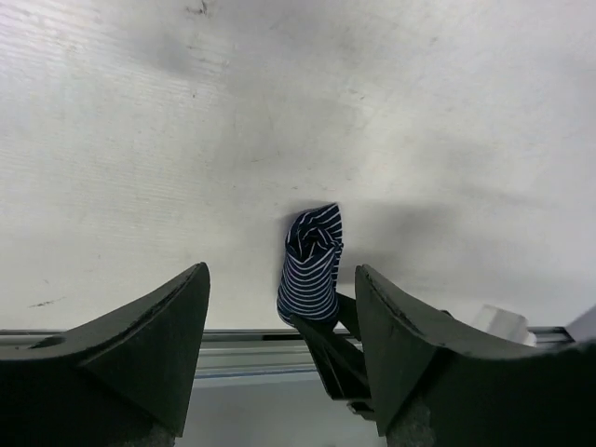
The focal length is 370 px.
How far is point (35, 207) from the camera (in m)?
0.235
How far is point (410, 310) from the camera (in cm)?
9.4
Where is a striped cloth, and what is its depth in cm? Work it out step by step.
Position in the image: (307, 297)
Endpoints: (306, 319), (313, 210)
Span in the image = sqrt((313 - 306)^2 + (319 - 210)^2) = 109 px
Real span: about 9.2 cm
Distance from the camera = focal length * real span / span in the image = 370 * 9.2 / 109 = 31.2 cm
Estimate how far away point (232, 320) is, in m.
0.379
